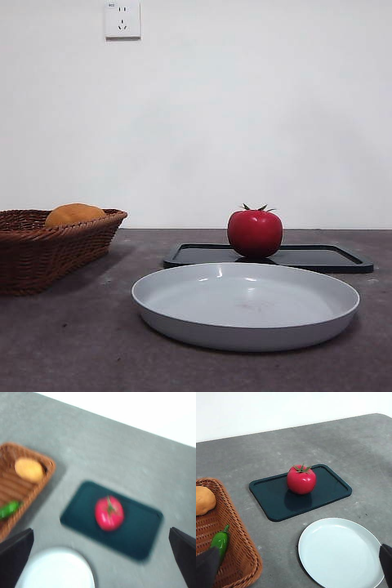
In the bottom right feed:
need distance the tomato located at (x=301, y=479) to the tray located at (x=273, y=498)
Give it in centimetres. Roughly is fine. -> 9 centimetres
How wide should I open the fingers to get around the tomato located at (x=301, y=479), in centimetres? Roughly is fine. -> 8 centimetres
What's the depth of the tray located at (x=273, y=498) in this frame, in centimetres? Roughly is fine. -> 58 centimetres
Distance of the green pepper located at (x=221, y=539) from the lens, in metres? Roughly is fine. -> 0.42 metres
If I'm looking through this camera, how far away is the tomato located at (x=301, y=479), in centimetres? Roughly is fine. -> 56 centimetres
